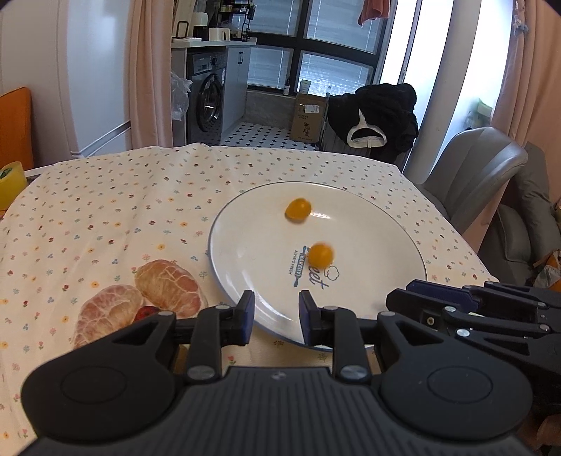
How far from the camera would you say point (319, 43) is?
6.740 ft

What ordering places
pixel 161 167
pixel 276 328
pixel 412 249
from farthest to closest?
pixel 161 167 > pixel 412 249 > pixel 276 328

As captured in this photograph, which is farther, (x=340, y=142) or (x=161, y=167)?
(x=340, y=142)

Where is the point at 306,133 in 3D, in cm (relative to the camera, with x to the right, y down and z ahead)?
(27.1, -95.1, 233.8)

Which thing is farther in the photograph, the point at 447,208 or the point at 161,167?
the point at 447,208

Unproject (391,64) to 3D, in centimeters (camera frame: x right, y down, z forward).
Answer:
(98.7, -147.3, 175.2)

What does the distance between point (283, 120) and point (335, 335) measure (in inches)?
107.77

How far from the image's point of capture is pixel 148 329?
8.5 centimetres

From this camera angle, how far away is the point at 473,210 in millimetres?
785

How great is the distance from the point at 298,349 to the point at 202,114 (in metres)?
1.75

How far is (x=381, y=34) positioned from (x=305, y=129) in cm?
130.6

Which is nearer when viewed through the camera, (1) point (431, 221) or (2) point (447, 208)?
(1) point (431, 221)

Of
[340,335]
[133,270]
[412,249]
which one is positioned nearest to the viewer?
[340,335]

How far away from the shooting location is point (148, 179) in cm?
33.3

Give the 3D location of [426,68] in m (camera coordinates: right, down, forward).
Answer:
(0.840, -0.932, 1.068)

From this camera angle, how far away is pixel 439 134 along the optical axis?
3.303ft

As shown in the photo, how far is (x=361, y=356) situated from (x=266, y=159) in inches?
15.71

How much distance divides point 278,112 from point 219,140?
2.664 feet

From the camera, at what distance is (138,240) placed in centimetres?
24.2

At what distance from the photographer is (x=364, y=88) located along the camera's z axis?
1044 millimetres

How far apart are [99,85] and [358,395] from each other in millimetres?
1072

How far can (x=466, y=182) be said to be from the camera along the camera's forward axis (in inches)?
34.48

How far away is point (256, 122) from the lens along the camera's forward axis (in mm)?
2620
